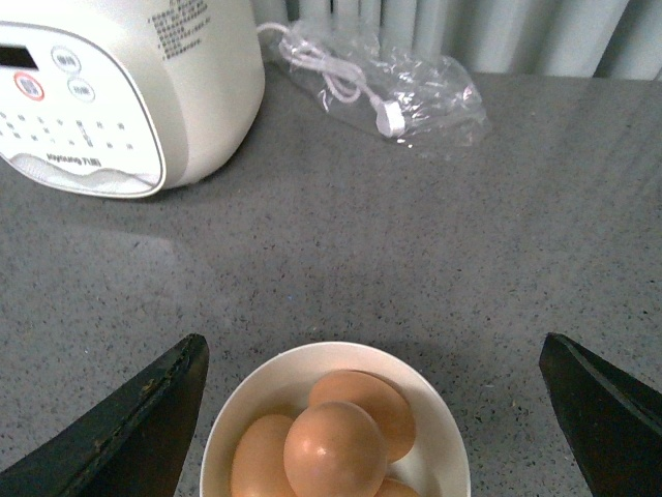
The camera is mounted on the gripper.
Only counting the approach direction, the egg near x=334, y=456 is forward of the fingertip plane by 1.7 centimeters.
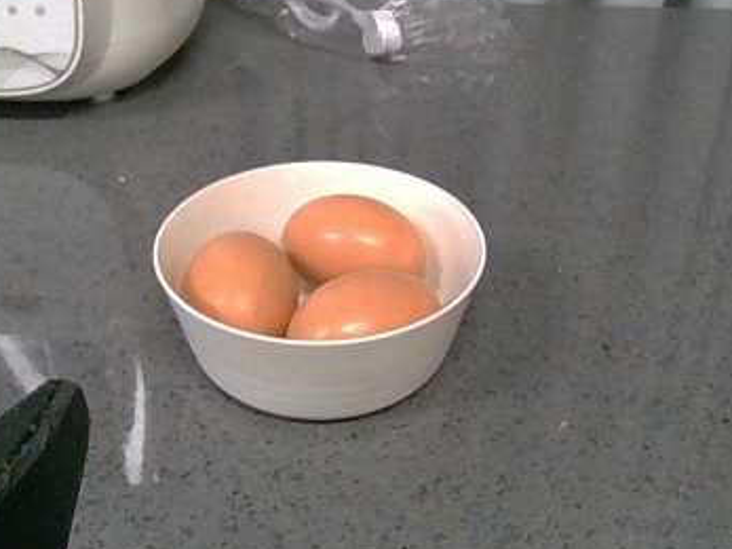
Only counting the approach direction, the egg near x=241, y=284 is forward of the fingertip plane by 16.4 centimeters.
